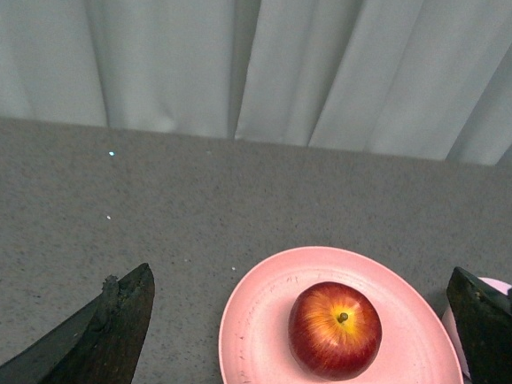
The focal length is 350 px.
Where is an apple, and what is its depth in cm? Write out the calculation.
Pixel: (335, 326)
Edges: (289, 313), (378, 349)
Apparent size = sqrt((378 - 289)^2 + (349 - 313)^2) = 96 px
True size ≈ 7.7 cm
Depth = focal length * true size / apparent size = 350 * 7.7 / 96 = 28.1 cm
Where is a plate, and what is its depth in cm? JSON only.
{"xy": [412, 381], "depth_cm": 33.3}
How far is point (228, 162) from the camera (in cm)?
53.5
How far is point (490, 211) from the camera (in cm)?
57.1
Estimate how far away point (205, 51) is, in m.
0.482
